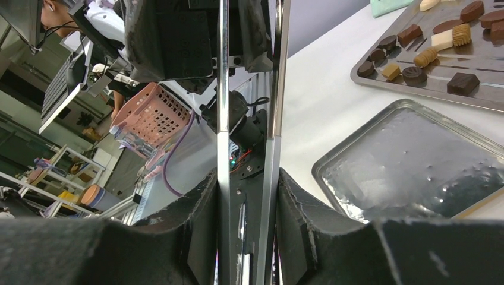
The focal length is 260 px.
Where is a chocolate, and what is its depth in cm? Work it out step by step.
Location: (464, 82)
Endpoints: (461, 95), (464, 73)
Apparent span = sqrt((464 - 461)^2 + (95 - 73)^2) = 22 px
Actual span ≈ 3.0 cm
Distance = focal length * actual span / apparent span = 260 * 3.0 / 22 = 35.5 cm
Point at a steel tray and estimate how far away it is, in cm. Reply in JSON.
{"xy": [475, 59], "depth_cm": 36.1}
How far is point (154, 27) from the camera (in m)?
0.178
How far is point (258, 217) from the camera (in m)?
0.448
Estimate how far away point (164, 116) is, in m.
0.909
